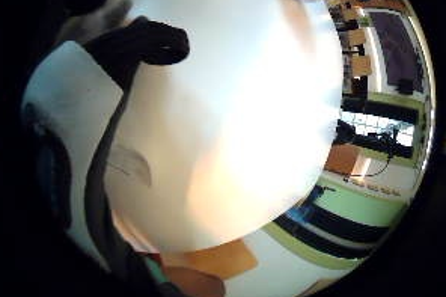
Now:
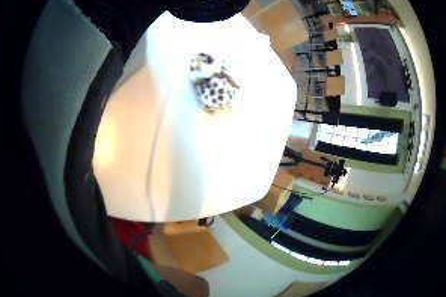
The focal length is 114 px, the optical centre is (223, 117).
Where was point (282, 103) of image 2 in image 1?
[337, 59]
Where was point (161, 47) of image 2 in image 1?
out of view
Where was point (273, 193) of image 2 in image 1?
hidden
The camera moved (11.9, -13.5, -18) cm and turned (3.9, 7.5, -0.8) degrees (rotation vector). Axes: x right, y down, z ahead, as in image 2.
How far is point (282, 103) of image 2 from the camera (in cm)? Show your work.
Same point in image 1: (337, 59)
Lens distortion: too large to triangulate
Depth by eye: about 54.7 cm
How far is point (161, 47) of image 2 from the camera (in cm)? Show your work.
Same point in image 1: out of view, so can't triangulate
Depth by eye: about 20.5 cm
